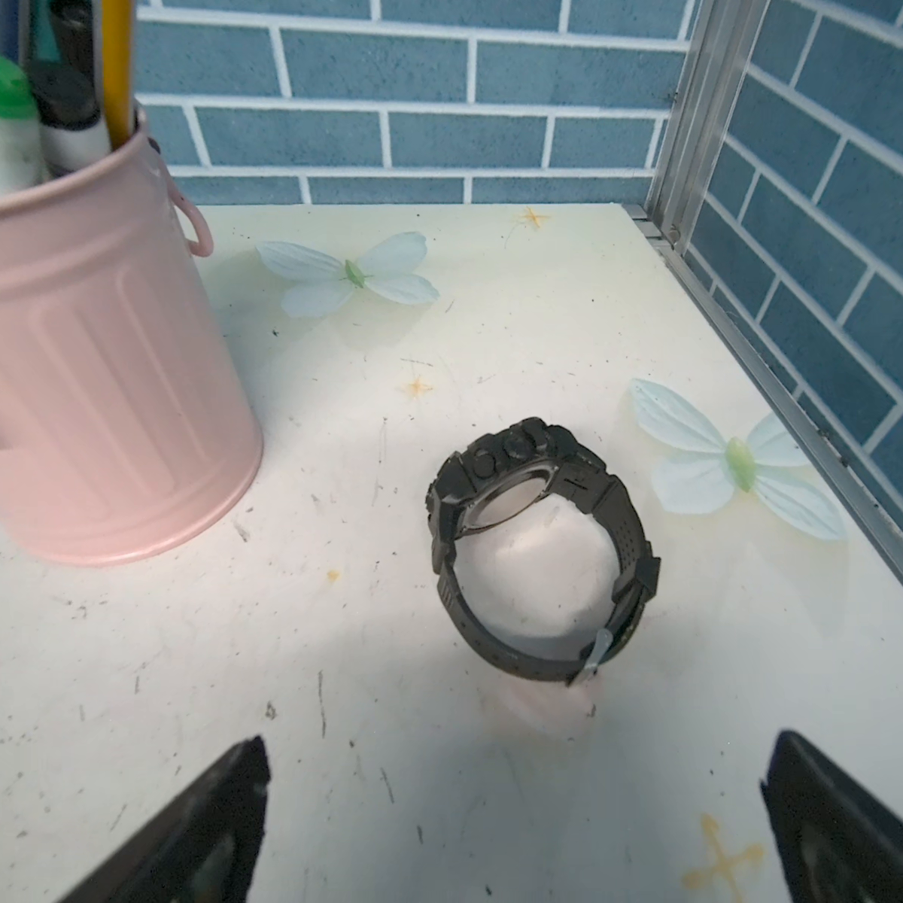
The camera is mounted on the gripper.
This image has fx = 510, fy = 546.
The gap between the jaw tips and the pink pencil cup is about 6 in.
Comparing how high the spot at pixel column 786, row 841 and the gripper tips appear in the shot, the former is lower.
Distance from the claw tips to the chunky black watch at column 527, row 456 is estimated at 4 in.
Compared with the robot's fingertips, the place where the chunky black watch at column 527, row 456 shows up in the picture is higher.
